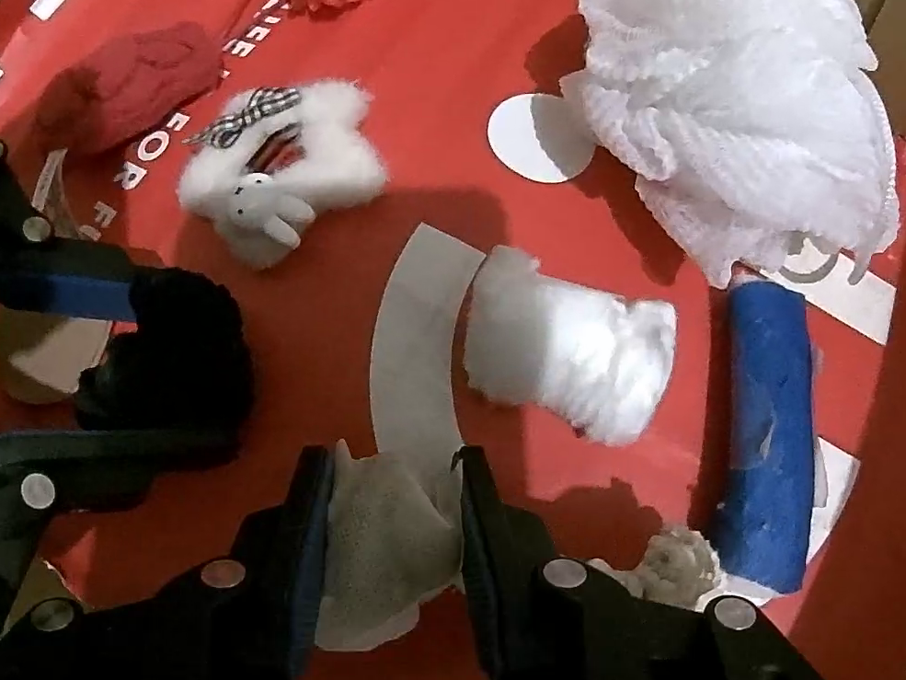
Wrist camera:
Would a finger opening of 3.9 centimetres be too small for the cotton wad? Return a boolean. False
Which direction on screen, down or up, brings the red liner to the cotton wad? Down.
